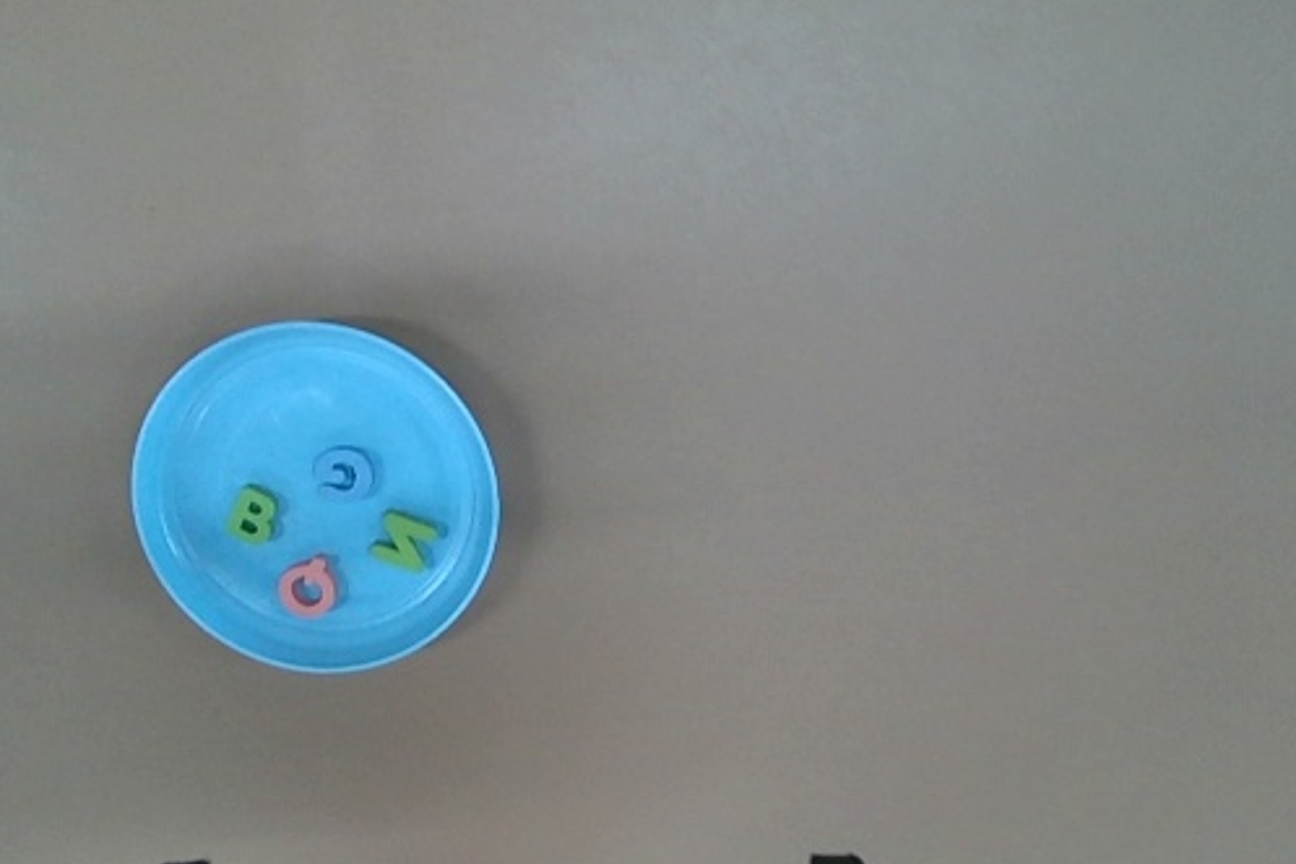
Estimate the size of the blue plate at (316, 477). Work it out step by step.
Physical size ≈ 19.7 cm
Edges: (134, 498), (498, 498)
Apparent size = 498 − 134 = 364 px
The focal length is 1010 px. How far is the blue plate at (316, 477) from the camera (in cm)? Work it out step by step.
Distance = focal length × physical size / apparent size = 1010 × 19.7 / 364 = 54.7 cm
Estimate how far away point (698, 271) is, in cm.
53.3
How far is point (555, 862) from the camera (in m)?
0.642
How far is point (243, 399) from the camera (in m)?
0.547
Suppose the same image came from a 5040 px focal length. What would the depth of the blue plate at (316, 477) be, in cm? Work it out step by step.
Distance = focal length × physical size / apparent size = 5040 × 19.7 / 364 = 272.8 cm
